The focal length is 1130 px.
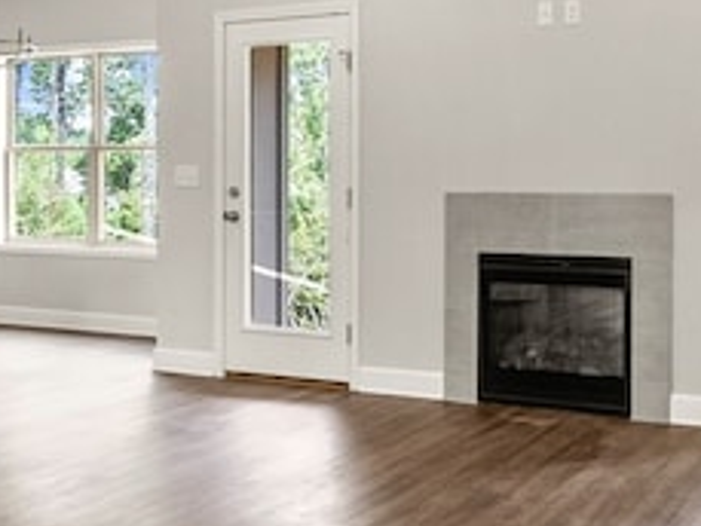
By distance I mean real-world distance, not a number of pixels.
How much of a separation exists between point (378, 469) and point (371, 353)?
5.19 ft

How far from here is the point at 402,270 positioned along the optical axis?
19.8 feet

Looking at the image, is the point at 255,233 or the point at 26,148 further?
the point at 26,148

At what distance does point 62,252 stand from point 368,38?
3.88 meters

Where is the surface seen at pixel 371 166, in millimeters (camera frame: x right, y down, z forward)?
(113, -528, 6071)

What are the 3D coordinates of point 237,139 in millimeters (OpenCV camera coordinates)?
(-657, -721, 6446)

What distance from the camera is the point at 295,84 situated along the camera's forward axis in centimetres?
629

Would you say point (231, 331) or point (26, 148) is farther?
point (26, 148)

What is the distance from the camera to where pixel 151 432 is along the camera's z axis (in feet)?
17.2

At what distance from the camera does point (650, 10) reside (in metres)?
5.32

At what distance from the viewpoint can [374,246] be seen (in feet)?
20.0

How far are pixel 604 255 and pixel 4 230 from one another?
5.53 meters

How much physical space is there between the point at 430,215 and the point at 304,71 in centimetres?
111

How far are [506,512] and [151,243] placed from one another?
16.6 ft

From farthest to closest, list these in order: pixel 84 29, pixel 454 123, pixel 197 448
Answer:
pixel 84 29 > pixel 454 123 > pixel 197 448

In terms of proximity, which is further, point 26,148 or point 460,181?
point 26,148

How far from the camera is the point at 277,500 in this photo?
13.8 feet

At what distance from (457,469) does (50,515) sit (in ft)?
5.21

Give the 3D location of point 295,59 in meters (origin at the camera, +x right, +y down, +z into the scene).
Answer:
(-0.31, -1.15, 6.27)

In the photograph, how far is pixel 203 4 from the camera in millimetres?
6471

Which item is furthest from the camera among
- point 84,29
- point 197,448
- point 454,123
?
point 84,29

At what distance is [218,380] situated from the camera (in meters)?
6.55

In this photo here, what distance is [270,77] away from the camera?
20.9 ft
